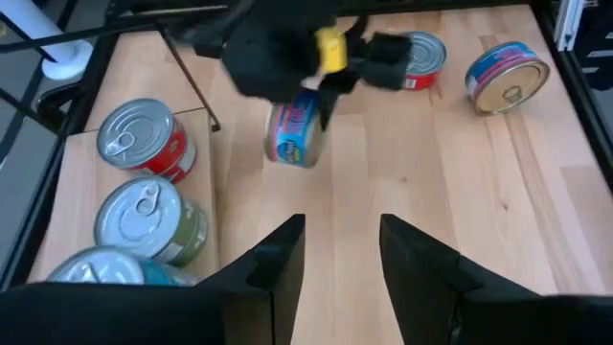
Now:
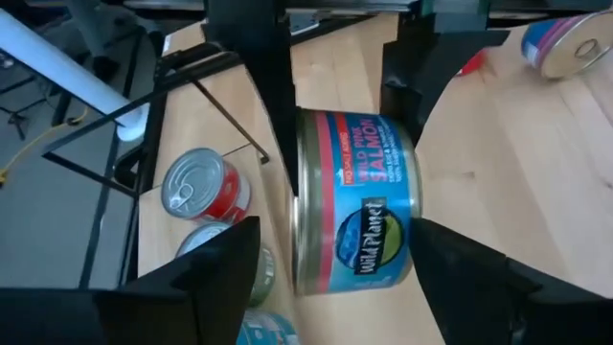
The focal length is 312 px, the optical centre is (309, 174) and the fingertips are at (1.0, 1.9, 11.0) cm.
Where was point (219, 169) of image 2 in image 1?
[168, 124]
